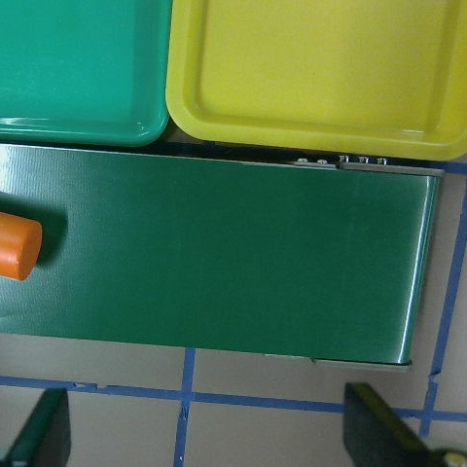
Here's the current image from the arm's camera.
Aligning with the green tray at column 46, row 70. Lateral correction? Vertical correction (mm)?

Left by 121 mm and up by 173 mm.

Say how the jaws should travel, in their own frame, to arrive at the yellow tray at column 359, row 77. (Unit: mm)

Right by 150 mm, up by 166 mm and forward by 250 mm.

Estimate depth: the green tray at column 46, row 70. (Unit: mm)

396 mm.

